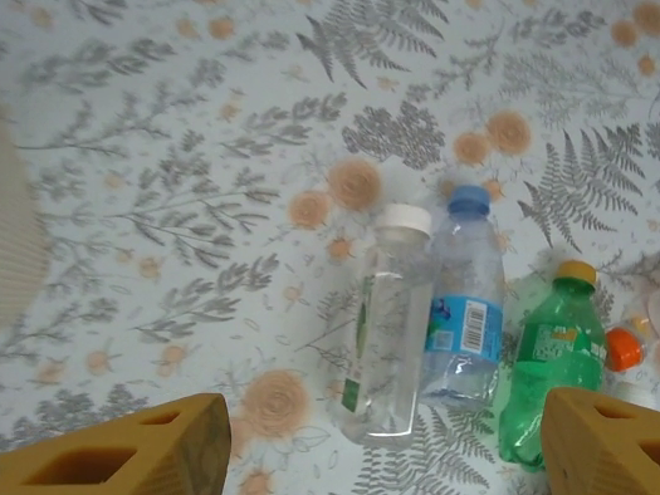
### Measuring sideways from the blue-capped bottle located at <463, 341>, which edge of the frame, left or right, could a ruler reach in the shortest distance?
Right

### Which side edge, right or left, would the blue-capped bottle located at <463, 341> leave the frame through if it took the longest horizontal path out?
Left

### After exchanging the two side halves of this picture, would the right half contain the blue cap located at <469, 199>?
No

